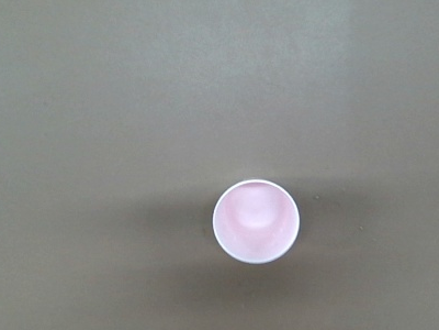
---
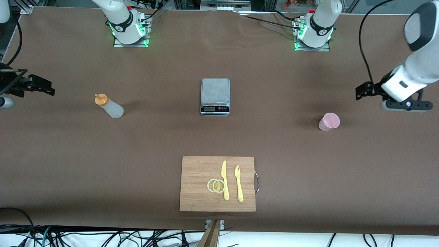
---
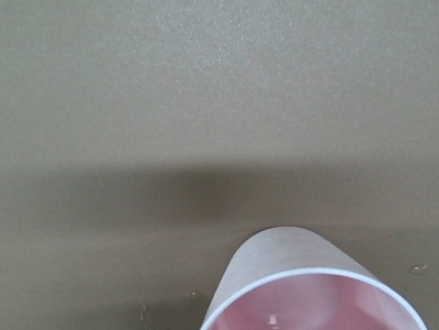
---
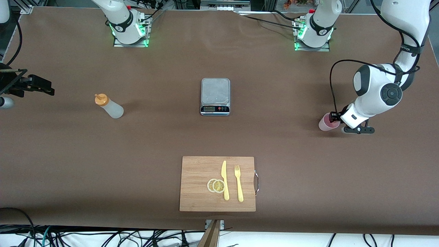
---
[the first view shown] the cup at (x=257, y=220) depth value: 44.4 centimeters
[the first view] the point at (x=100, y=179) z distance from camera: 46.4 centimeters
